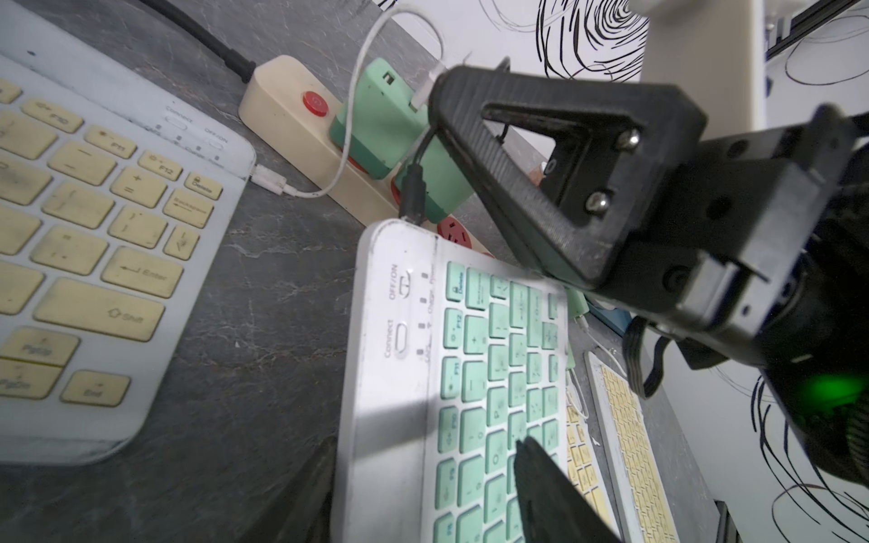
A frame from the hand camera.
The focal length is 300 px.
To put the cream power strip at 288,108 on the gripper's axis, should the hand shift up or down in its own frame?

You'd move up.

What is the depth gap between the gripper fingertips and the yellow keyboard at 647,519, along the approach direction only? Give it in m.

Close to 0.12 meters.

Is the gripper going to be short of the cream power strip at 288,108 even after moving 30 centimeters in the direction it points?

no

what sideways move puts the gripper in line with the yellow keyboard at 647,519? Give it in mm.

234 millimeters to the right.

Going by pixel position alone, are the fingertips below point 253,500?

No.

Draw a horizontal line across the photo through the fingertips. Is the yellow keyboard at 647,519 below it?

Yes.

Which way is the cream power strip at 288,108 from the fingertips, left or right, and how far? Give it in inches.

Probably 3 inches to the left.

